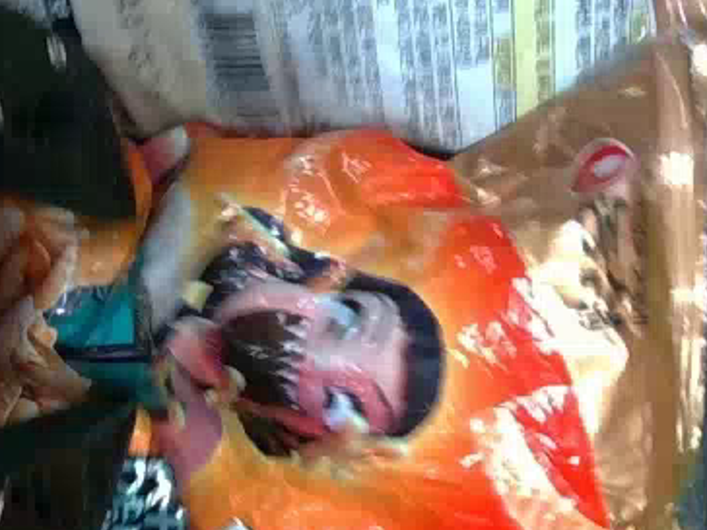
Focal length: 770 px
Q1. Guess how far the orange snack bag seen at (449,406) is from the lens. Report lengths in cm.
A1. 15.7 cm

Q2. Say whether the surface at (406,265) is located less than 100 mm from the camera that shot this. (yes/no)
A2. no

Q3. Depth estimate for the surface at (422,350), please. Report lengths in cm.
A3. 15.7 cm

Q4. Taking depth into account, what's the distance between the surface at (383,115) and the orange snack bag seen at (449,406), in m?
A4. 0.071 m

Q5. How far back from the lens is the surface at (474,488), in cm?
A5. 15.6 cm

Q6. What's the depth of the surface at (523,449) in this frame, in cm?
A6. 15.5 cm

